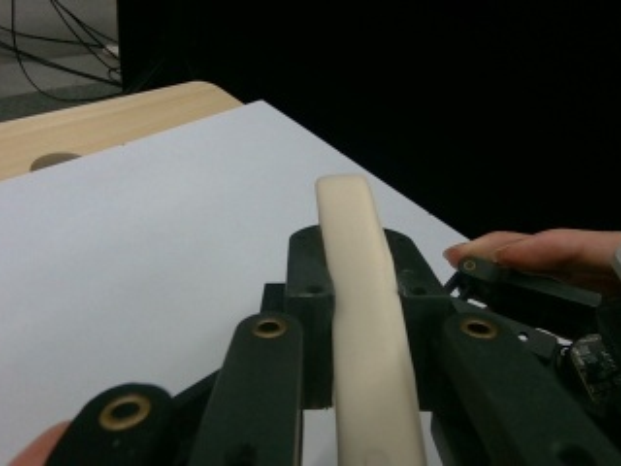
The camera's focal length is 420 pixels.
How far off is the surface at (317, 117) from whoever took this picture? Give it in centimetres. Around 111.1 cm.
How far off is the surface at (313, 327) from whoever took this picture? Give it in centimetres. Around 8.1 cm.
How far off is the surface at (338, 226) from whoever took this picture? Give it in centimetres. Around 10.2 cm.
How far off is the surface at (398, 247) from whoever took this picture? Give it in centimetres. Around 10.6 cm.
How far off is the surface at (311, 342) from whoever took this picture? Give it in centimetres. Around 8.2 cm.
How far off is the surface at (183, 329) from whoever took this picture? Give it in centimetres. Around 27.6 cm.
